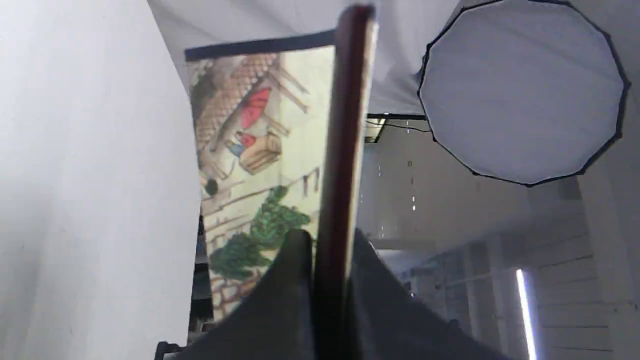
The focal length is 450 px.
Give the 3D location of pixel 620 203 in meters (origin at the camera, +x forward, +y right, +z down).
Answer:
(2.933, 1.978, 0.324)

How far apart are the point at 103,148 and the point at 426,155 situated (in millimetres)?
4840

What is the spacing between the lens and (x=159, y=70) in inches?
19.77

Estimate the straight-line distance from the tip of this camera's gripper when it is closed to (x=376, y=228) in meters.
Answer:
4.861

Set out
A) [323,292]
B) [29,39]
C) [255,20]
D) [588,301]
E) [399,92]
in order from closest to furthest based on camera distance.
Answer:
[323,292], [29,39], [255,20], [399,92], [588,301]

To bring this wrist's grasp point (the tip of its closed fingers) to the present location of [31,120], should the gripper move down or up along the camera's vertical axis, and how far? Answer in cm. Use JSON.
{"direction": "up", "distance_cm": 4.8}

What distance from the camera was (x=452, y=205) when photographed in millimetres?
4622

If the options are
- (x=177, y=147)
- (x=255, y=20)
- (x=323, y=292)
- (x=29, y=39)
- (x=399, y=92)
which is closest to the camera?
(x=323, y=292)

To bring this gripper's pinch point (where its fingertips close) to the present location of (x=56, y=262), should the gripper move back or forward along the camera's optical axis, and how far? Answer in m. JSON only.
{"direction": "forward", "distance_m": 0.168}

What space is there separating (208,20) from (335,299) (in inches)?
67.61

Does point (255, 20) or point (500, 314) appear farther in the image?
point (500, 314)

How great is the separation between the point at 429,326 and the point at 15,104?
0.250 metres

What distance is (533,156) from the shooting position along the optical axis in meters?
1.899

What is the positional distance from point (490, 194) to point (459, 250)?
76.1cm

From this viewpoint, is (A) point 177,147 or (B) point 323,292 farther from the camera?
(A) point 177,147

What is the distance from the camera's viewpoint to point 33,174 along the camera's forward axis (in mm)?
260

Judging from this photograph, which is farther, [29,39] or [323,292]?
[29,39]

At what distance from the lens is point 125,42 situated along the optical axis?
400mm

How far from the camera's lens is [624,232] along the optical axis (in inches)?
114.99

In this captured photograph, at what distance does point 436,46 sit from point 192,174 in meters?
1.717

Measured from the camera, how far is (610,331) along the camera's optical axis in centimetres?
307.2

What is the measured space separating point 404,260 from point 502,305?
1.057 meters

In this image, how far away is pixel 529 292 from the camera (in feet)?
12.407

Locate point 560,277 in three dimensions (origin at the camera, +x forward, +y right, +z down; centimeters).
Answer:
(346.7, 187.8, 94.8)

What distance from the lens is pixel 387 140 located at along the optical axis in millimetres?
5189

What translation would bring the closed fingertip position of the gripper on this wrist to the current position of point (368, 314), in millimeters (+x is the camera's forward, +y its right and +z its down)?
(-47, 7, -3)

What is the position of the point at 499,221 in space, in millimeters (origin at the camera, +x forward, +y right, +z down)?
(4037, 1648, 607)
